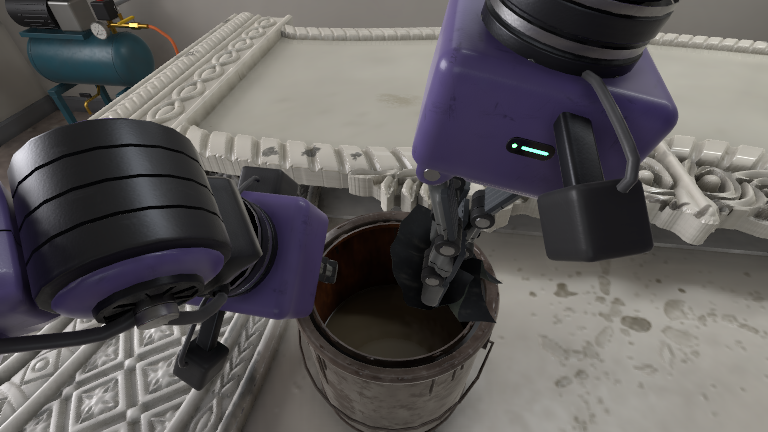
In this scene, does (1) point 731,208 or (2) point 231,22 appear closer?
(1) point 731,208

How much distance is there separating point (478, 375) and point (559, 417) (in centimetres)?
16.2

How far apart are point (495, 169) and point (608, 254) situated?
2.45 inches

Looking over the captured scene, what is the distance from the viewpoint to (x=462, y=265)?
29.9cm

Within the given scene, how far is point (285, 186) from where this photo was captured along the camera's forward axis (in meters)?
0.280

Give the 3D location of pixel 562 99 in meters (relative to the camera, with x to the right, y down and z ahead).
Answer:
(0.063, -0.041, 0.135)

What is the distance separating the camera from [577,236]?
116 mm

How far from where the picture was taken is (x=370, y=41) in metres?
1.042

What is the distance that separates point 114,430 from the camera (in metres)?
0.411

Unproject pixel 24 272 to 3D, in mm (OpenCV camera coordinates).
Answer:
(-136, 21, 145)

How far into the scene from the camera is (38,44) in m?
1.786

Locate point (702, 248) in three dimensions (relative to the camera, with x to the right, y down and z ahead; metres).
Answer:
(0.523, 0.053, 0.633)

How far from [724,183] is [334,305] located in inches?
23.08

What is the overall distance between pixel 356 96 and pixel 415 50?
29.4cm

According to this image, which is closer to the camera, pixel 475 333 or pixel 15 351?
pixel 15 351

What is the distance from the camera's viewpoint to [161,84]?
0.793 m

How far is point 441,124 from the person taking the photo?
15.2 cm

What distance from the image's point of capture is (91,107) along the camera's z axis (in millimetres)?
2447

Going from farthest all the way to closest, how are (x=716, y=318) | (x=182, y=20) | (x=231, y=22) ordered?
(x=182, y=20), (x=231, y=22), (x=716, y=318)

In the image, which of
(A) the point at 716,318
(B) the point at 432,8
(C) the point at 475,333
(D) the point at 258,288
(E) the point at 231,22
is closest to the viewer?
(D) the point at 258,288

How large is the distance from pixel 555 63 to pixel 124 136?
0.530 ft

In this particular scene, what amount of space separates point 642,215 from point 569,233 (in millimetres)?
21

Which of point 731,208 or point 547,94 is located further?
point 731,208
